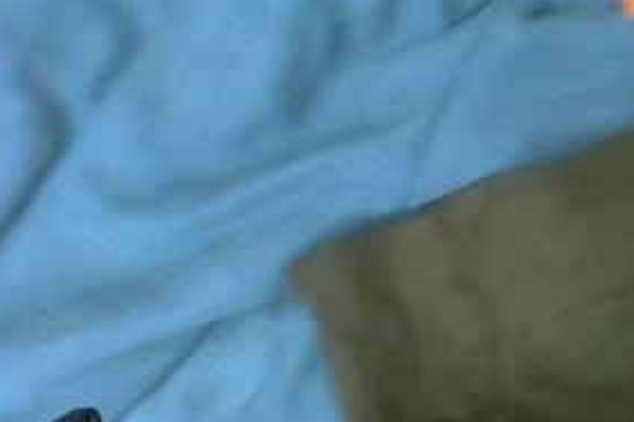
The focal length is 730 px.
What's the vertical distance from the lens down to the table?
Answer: 228 millimetres
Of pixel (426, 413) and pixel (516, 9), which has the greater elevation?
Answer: pixel (516, 9)
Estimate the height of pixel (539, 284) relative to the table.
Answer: 0 millimetres
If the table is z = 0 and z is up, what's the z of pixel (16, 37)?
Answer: 25 millimetres
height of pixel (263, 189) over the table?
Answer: 33 millimetres
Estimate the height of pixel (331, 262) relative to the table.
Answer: 22 millimetres
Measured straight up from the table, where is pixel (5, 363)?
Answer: 22 millimetres
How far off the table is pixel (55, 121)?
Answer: 19 millimetres
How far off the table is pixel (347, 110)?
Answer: 20 millimetres
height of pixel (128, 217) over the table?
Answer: 17 millimetres
